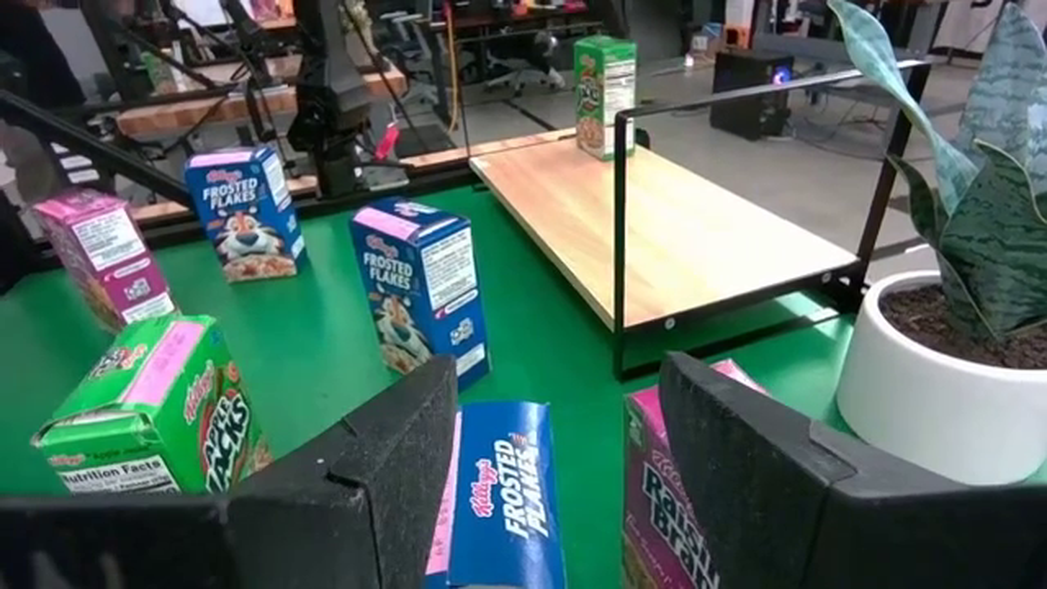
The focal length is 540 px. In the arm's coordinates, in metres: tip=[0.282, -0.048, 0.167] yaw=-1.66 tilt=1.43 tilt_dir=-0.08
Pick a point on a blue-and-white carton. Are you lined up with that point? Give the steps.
Blue-and-white carton: pixel (501, 501)
Going straight down, the gripper lands: below the picture
Error right in the picture: about -0.020 m
Error up in the picture: about 0.011 m
Picture right, in the arm's axes = (cos(yaw), sin(yaw)) = (cos(-1.66), sin(-1.66)) = (-0.089, -0.996)
Picture up, in the arm's axes = (-sin(yaw), cos(yaw)) = (0.996, -0.089)
Move = error right * picture right + error up * picture up = -0.020 * (-0.089, -0.996) + 0.011 * (0.996, -0.089) = (0.013, 0.019) m
Target = tip + move = (0.282, -0.048) + (0.013, 0.019) = (0.295, -0.029) m
Length of the move = sqrt(0.013^2 + 0.019^2) = 0.023 m
Lined up (within 0.02 m)? 0.023 >= 0.02, so no
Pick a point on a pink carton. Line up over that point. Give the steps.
Pink carton: pixel (658, 508)
Going straight down, the gripper lands: below the picture
Error right in the picture: about 0.029 m
Error up in the picture: about 0.036 m
Picture right, in the arm's axes = (cos(yaw), sin(yaw)) = (cos(-1.66), sin(-1.66)) = (-0.089, -0.996)
Picture up, in the arm's axes = (-sin(yaw), cos(yaw)) = (0.996, -0.089)
Move = error right * picture right + error up * picture up = 0.029 * (-0.089, -0.996) + 0.036 * (0.996, -0.089) = (0.033, -0.032) m
Target = tip + move = (0.282, -0.048) + (0.033, -0.032) = (0.315, -0.080) m
Length of the move = sqrt(0.033^2 + (-0.032)^2) = 0.046 m
Lined up to begin with (within 0.02 m)? 0.046 >= 0.02, so no
